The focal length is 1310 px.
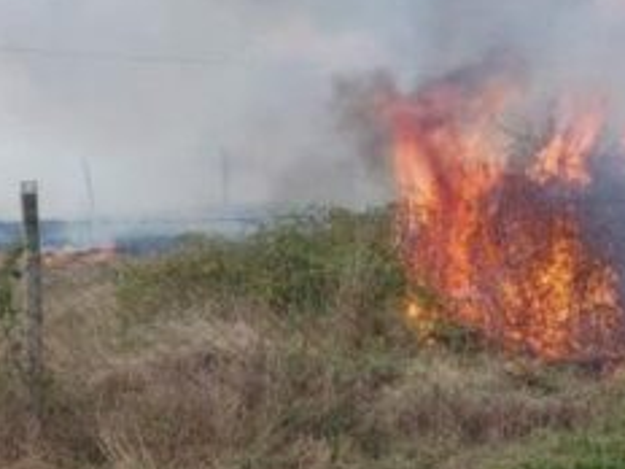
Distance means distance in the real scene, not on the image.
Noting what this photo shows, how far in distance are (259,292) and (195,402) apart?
3088 mm

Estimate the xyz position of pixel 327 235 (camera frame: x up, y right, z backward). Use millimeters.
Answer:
(-13, 120, -10011)

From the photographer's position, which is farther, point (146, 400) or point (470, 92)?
point (470, 92)

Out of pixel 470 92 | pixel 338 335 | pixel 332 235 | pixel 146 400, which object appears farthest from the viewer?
pixel 470 92

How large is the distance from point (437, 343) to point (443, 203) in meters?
1.34

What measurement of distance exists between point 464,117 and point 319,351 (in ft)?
15.3

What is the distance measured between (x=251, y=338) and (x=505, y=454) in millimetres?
1884

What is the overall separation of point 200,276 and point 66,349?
2430 mm

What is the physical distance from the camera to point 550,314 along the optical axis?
867 cm

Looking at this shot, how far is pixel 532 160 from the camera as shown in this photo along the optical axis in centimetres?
998

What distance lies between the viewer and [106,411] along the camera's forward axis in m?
6.56

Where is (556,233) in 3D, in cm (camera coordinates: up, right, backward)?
(1, 167, -890)

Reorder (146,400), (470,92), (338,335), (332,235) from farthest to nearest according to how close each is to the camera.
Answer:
(470,92), (332,235), (338,335), (146,400)

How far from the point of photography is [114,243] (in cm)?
1700

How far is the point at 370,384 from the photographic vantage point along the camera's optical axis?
727 centimetres

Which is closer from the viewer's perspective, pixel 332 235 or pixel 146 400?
pixel 146 400

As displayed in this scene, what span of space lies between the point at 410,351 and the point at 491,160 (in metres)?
2.13

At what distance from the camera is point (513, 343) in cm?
858

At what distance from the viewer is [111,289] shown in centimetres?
1062

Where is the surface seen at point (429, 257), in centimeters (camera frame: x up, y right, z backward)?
(-16, 83, -926)

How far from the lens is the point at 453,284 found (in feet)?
29.4

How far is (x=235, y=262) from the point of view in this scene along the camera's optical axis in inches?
395
